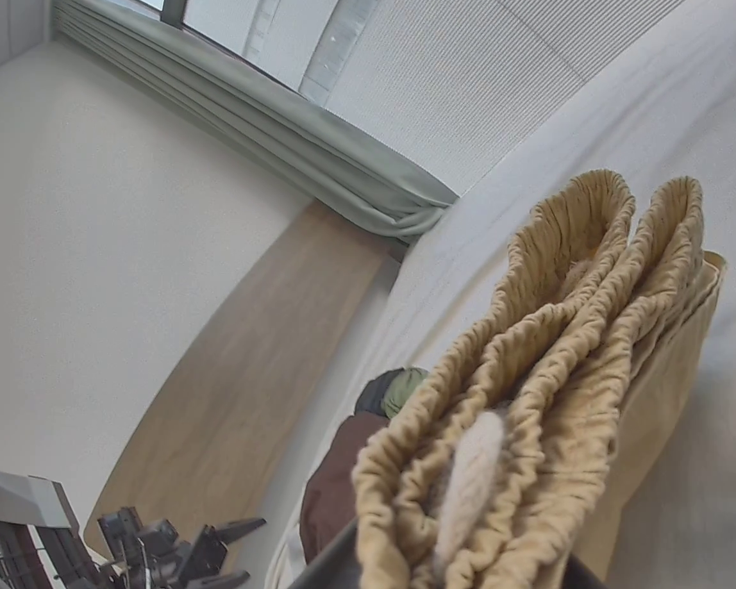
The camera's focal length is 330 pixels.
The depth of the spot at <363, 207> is 1.3m.
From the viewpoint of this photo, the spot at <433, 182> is 1.3m away.
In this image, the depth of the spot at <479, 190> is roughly 1.0m.
